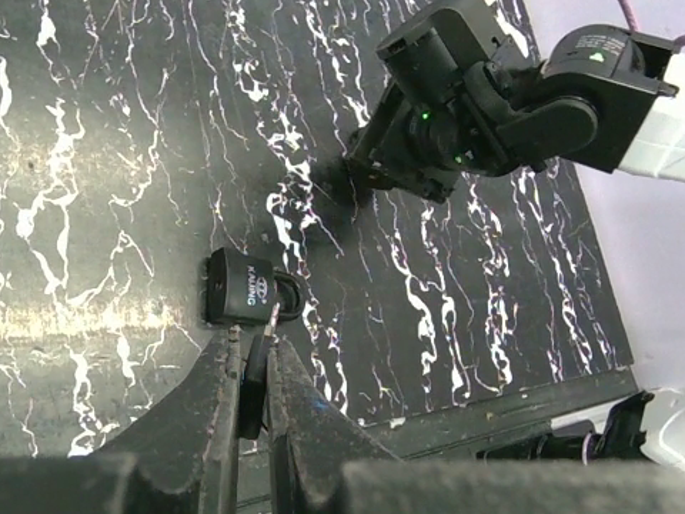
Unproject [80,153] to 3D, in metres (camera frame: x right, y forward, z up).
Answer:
(-0.198, 0.449, 0.079)

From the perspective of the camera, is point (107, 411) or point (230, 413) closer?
point (230, 413)

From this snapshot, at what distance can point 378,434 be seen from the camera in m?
0.554

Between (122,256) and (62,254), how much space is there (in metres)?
0.044

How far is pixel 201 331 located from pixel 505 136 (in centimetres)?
25.7

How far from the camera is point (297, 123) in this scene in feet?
1.971

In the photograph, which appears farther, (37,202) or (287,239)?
(287,239)

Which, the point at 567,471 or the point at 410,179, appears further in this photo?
the point at 410,179

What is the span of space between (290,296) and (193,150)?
149 mm

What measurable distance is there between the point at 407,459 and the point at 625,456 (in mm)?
186

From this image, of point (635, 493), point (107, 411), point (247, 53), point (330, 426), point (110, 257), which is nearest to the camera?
point (635, 493)

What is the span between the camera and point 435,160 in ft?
1.634

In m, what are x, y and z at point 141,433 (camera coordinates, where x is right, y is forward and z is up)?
(-0.029, 0.085, -0.025)

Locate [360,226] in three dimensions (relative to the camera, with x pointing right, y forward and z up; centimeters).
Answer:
(1.5, 61.2, 3.0)

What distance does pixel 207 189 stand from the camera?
512 millimetres

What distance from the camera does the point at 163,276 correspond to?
18.20 inches

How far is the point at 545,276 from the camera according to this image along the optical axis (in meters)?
0.789

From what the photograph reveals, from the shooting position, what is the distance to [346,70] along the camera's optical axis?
2.197 feet

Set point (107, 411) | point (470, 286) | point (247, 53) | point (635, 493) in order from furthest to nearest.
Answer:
point (470, 286)
point (247, 53)
point (107, 411)
point (635, 493)

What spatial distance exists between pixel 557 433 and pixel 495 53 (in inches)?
17.46

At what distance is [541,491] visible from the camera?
1.35 inches

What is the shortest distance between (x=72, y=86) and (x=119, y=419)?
10.11 inches

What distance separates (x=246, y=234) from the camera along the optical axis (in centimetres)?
52.3
